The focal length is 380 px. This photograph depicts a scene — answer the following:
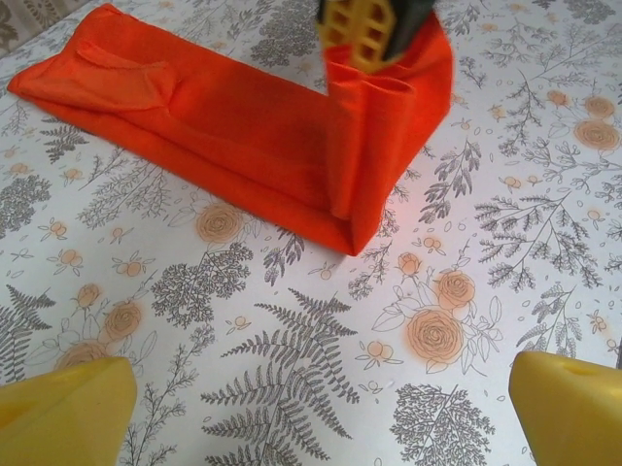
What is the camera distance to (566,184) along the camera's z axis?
12.86 inches

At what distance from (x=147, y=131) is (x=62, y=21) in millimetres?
283

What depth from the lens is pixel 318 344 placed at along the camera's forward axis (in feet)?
0.880

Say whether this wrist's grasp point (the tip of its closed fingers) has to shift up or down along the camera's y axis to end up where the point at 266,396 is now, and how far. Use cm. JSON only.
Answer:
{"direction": "down", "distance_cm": 7.5}

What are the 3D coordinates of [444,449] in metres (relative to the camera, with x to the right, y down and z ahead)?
(0.080, 0.133, 0.231)

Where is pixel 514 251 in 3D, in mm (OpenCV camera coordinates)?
(158, 14, 297)

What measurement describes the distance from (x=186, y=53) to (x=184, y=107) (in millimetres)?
85

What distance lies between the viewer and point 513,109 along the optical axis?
37.7 centimetres

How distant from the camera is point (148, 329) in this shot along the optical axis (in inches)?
11.01

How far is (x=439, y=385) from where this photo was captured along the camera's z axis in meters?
0.250

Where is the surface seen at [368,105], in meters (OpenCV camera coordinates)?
(0.029, -0.069, 0.202)

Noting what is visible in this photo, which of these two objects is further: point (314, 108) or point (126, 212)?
point (314, 108)

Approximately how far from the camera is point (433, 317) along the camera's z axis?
274mm

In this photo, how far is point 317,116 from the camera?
1.219 ft

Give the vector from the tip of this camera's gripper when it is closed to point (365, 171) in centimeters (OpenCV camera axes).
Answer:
(3.0, -7.3, 14.2)

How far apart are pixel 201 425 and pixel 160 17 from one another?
49.8 cm

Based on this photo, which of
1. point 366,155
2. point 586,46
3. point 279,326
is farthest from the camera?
point 586,46

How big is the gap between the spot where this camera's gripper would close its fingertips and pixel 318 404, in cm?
17.3

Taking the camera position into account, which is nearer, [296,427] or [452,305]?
[296,427]

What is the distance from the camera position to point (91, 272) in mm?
306

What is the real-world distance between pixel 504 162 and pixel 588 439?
0.318 meters

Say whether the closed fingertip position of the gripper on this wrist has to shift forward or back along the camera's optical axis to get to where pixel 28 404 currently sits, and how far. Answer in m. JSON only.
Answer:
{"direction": "back", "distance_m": 0.023}

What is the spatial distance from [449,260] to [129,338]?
0.817 feet

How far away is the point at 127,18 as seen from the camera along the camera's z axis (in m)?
0.446

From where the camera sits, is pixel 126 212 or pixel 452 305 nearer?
pixel 452 305

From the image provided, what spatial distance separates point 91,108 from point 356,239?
311 millimetres

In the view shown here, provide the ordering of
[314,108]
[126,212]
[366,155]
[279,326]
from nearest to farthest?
1. [366,155]
2. [279,326]
3. [126,212]
4. [314,108]
